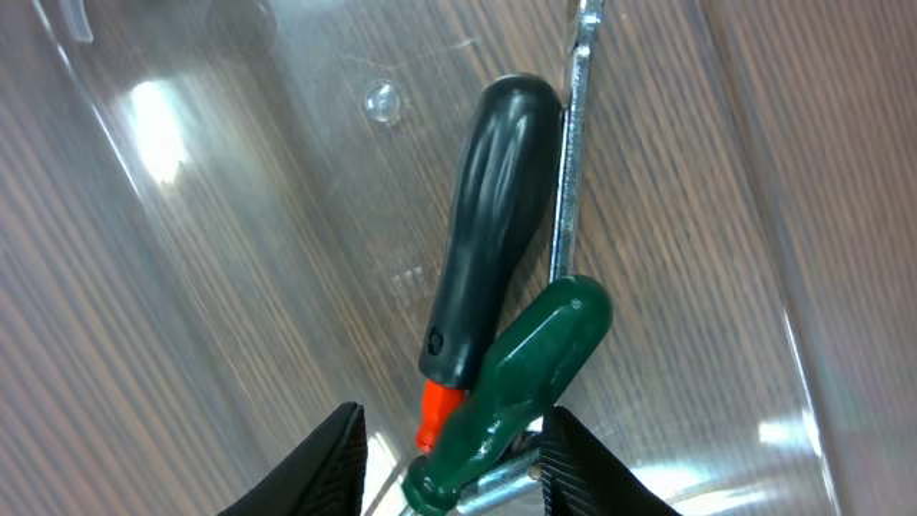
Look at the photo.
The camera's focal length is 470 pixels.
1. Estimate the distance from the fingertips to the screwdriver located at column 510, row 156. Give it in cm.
5.9
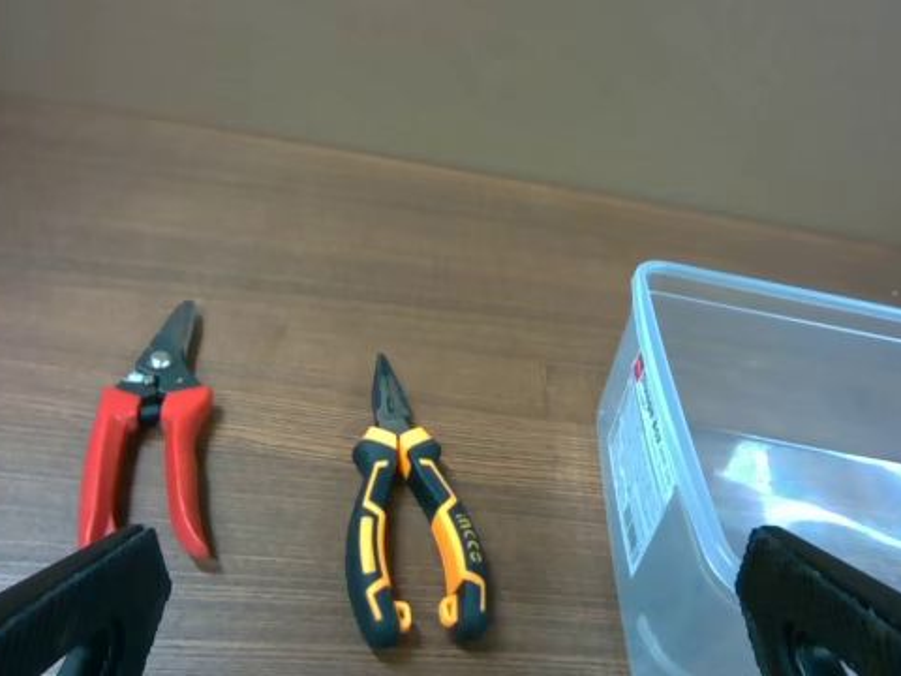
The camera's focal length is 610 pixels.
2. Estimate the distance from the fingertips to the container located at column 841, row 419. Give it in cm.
33.8
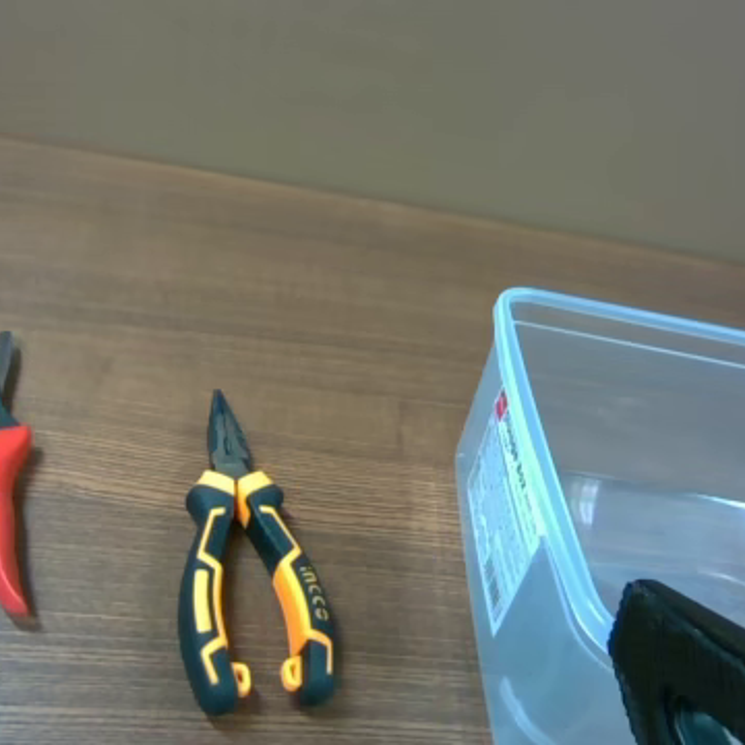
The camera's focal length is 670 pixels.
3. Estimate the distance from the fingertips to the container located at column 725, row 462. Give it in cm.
33.8
